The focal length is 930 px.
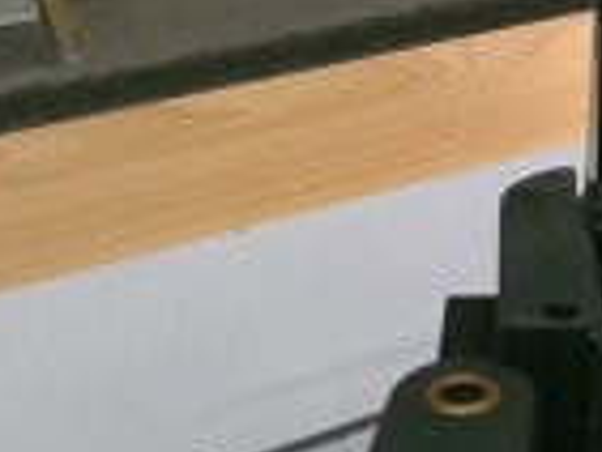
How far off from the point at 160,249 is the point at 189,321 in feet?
0.177

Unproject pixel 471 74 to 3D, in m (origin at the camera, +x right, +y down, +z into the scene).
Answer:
(0.069, -0.061, 0.369)

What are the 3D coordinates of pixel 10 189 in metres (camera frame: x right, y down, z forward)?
(-0.097, -0.013, 0.351)

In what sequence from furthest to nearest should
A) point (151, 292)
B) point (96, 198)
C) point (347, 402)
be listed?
1. point (96, 198)
2. point (151, 292)
3. point (347, 402)

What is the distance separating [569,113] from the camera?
1.133 ft

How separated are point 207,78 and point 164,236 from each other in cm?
105.2

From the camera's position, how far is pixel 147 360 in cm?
26.7

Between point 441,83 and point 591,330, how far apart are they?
30.1 cm

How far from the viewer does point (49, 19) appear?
1.378 metres

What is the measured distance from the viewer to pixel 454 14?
1.404 metres

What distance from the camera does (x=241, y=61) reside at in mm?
1375

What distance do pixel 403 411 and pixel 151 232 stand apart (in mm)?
264

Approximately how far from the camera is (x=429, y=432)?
6.7 centimetres

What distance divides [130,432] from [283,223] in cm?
7.8

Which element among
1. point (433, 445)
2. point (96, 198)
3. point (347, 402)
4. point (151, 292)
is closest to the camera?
point (433, 445)

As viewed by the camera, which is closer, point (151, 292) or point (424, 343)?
point (424, 343)

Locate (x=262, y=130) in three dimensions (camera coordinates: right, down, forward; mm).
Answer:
(-13, -36, 358)

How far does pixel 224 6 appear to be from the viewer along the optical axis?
4.829 feet

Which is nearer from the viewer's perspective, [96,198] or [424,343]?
[424,343]

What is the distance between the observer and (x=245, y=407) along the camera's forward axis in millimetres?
253

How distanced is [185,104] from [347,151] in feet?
0.231

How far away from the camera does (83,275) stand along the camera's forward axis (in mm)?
293
